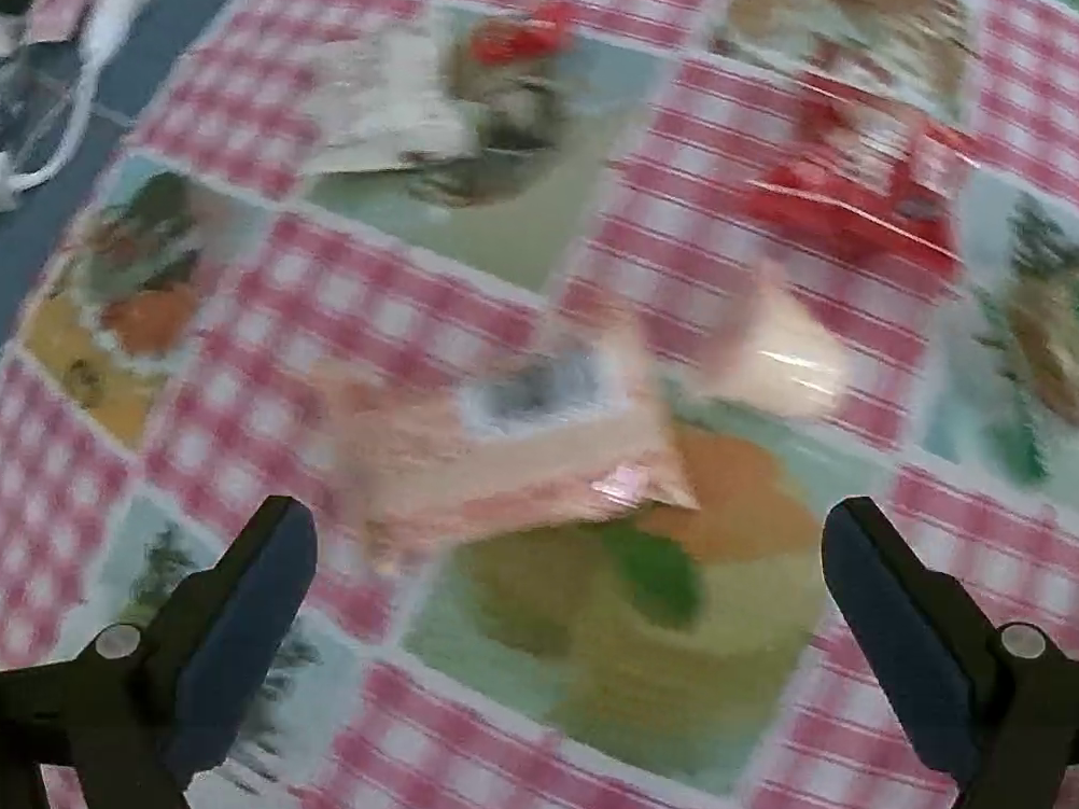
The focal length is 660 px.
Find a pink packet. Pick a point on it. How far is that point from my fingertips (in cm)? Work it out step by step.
Where the fingertips would meet: pixel (563, 493), depth ≈ 13.1 cm
Pink packet: pixel (498, 448), depth ≈ 16.4 cm
Forward = object depth − fingertip depth = 16.4 − 13.1 = 3.3 cm
Right of the fingertips ≈ -1.7 cm
Down from the fingertips ≈ -0.3 cm
Distance = √(forward² + right² + down²) = √(3.3² + (-1.7)² + (-0.3)²) = 3.7 cm
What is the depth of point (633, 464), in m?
0.173
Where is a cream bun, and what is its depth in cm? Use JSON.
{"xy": [776, 352], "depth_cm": 17.2}
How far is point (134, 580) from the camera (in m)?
0.201
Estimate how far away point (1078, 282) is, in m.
0.176
